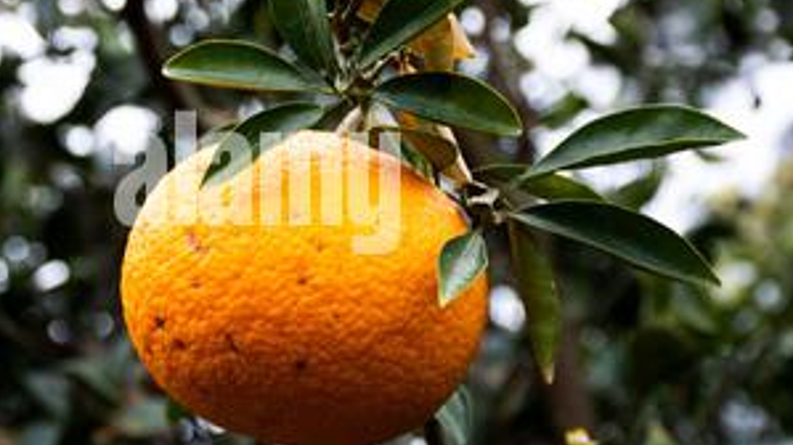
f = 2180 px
From the lens, the orange fruit seen at 301,295 is about 48.6 centimeters away.
The range from the camera to the green leaf seen at 635,139 is 50.6 centimeters.
The depth at point 685,128 is 50.1 centimeters.
The range from the camera to point 369,411 is 49.5 centimeters.
Seen from the camera, point 184,303 lies at a depth of 49.5 centimeters.
A string stretched from the orange fruit seen at 301,295 to point 369,411 would measure 3.2 centimeters.
The distance of the green leaf seen at 635,139 from point 184,303 is about 11.1 centimeters.
Looking through the camera, point 425,1 is about 49.2 centimeters away.
